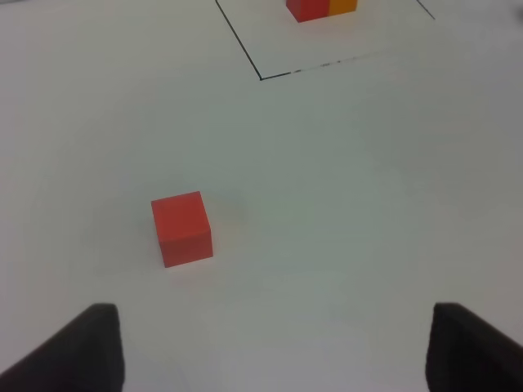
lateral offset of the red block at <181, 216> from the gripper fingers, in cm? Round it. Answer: Left: 7 cm
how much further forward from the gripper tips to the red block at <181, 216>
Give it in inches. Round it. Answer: 10 in
